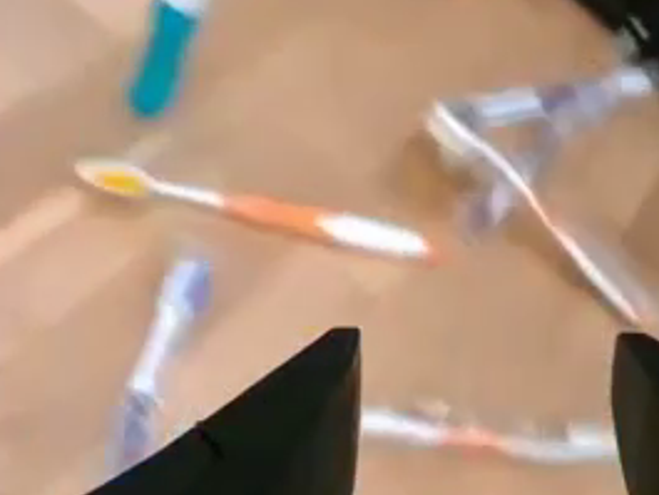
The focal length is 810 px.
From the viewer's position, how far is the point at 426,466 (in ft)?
1.21

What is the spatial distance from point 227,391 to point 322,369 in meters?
0.27

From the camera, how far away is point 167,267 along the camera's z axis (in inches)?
14.81

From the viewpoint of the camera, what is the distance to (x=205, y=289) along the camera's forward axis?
1.230 feet

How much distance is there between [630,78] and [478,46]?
11.5 cm

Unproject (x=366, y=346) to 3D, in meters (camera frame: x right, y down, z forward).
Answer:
(0.019, 0.048, 0.390)

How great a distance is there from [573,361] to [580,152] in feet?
0.55

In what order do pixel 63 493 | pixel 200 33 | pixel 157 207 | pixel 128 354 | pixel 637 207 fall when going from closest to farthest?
pixel 63 493, pixel 128 354, pixel 157 207, pixel 200 33, pixel 637 207

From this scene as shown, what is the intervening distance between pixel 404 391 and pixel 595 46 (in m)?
0.37

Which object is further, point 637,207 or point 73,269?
point 637,207

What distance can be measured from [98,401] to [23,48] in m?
0.19

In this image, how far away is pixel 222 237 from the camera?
0.40 m

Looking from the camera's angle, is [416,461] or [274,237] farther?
[274,237]

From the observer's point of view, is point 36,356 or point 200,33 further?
point 200,33

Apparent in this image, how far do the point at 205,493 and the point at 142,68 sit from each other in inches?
14.05

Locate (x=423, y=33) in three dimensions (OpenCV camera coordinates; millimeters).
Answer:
(65, -145, 539)

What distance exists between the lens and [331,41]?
499 millimetres

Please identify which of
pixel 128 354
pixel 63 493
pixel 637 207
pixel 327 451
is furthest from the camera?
pixel 637 207

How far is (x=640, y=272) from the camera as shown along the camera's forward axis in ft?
1.61

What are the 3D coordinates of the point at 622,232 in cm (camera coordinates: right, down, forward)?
(19.1, -1.0, 50.6)

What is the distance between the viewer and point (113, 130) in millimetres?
404

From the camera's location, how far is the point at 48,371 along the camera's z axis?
0.33m

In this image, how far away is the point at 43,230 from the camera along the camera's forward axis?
364mm
